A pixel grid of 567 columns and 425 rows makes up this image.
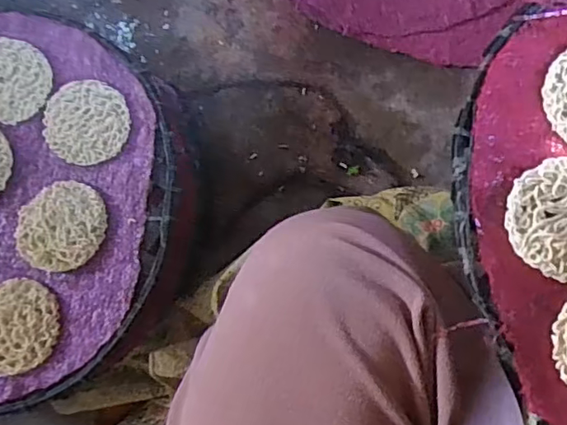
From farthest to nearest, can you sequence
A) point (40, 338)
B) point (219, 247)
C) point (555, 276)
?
point (219, 247)
point (40, 338)
point (555, 276)

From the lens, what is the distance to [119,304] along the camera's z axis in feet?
1.608

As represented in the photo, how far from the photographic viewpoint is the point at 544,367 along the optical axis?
32.8cm

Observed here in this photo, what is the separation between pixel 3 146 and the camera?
0.521m

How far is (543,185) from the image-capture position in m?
0.349

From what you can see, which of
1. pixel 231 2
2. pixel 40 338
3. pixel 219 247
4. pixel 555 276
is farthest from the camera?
pixel 231 2

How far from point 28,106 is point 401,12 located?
1.241 ft

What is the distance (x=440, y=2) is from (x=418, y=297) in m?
0.379

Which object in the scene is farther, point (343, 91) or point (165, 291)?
point (343, 91)

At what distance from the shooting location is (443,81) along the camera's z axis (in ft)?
1.917

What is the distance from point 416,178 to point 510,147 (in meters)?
0.213

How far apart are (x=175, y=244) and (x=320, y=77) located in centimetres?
23.0

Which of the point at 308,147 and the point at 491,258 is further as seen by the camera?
the point at 308,147

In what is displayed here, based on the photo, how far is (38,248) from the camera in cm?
49.7

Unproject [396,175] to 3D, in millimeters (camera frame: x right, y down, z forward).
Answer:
(115, -37, 572)

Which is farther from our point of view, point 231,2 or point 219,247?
point 231,2

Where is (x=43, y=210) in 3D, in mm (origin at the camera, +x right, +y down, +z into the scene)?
(-205, -2, 504)

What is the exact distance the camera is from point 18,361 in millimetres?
485

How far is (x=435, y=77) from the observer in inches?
23.07

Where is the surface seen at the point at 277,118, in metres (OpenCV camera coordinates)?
(-0.006, -0.095, 0.576)

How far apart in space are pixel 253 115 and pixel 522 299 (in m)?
0.326

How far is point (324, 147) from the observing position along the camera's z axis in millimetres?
578

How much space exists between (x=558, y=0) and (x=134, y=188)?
14.21 inches
